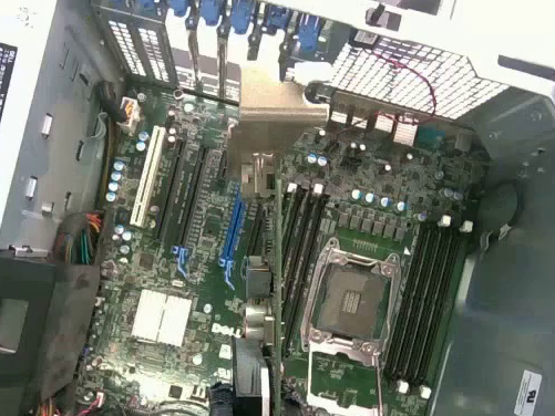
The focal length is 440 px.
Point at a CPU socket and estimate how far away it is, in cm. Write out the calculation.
Pixel: (351, 295)
Endpoints: (335, 414), (357, 254)
Size in pixels = sqrt((357 - 335)^2 + (414 - 254)^2) = 162 px
Actual size ≈ 14.3 cm
Depth = focal length * actual size / size in pixels = 440 * 14.3 / 162 = 38.8 cm
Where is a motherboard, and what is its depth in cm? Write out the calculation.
Pixel: (377, 208)
Endpoints: (102, 242), (453, 295)
Size in pixels = sqrt((453 - 102)^2 + (295 - 242)^2) = 355 px
Actual size ≈ 30.6 cm
Depth = focal length * actual size / size in pixels = 440 * 30.6 / 355 = 37.9 cm
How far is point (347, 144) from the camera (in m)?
0.38
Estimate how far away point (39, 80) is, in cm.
24.0
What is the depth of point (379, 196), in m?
0.38
